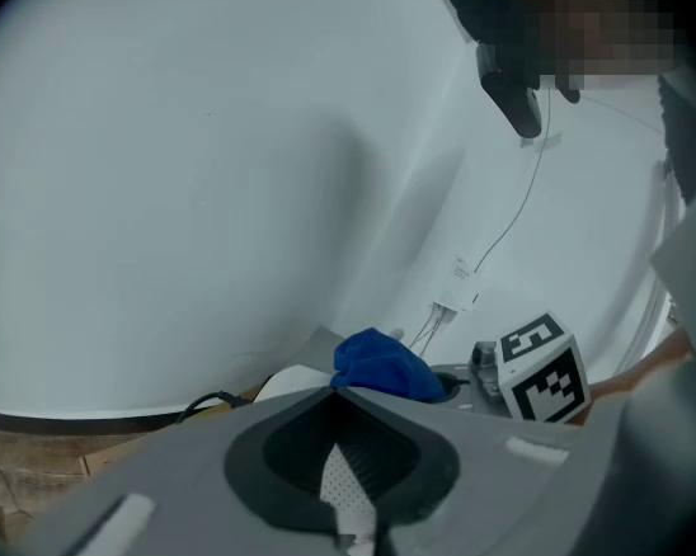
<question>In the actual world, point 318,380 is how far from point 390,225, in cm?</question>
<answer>40.0 centimeters</answer>
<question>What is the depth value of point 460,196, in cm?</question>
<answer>50.7 centimeters</answer>
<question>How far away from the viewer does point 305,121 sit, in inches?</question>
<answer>9.7 inches</answer>
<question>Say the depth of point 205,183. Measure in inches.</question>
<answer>8.0 inches</answer>
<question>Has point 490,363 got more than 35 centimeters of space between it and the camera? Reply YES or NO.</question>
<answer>NO</answer>
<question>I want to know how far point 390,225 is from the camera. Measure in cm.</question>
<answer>48.4 centimeters</answer>
